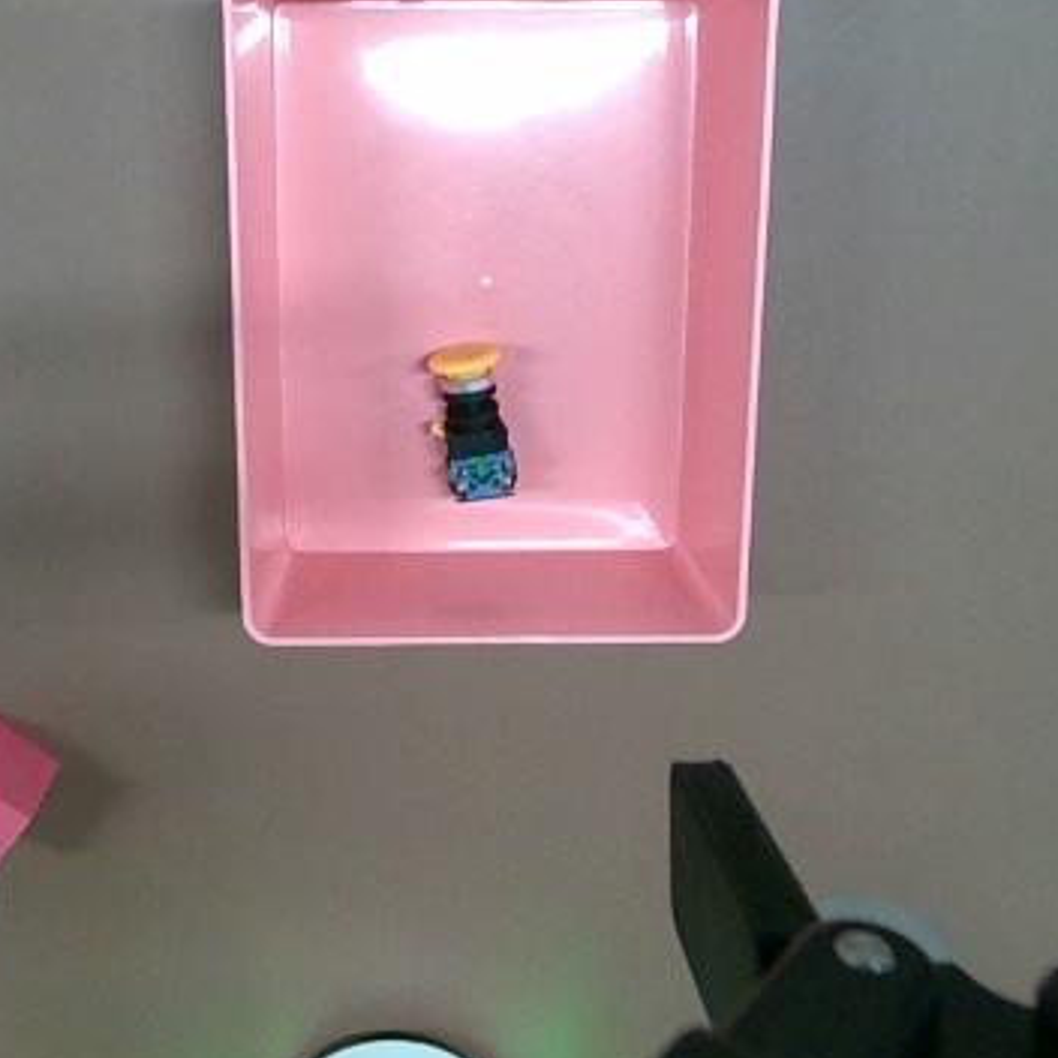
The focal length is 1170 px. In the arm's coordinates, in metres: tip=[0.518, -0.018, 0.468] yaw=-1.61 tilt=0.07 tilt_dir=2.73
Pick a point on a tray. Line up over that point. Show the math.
Tray: at (253, 296)
Going straight down, the gripper lands at: (399, 313)
Error right in the picture ≈ -0.070 m
Error up in the picture ≈ 0.016 m
Picture right, in the arm's axes = (cos(yaw), sin(yaw)) = (cos(-1.61), sin(-1.61)) = (-0.039, -0.999)
Picture up, in the arm's axes = (-sin(yaw), cos(yaw)) = (0.999, -0.039)
Move = error right × picture right + error up × picture up = -0.070 × (-0.039, -0.999) + 0.016 × (0.999, -0.039) = (0.019, 0.069) m
Goal = tip + move = (0.518, -0.018) + (0.019, 0.069) = (0.537, 0.051) m
Distance to move = √(0.019² + 0.069²) = 0.072 m
Lined up to begin with (within 0.02 m)? 0.072 ≥ 0.02, so no
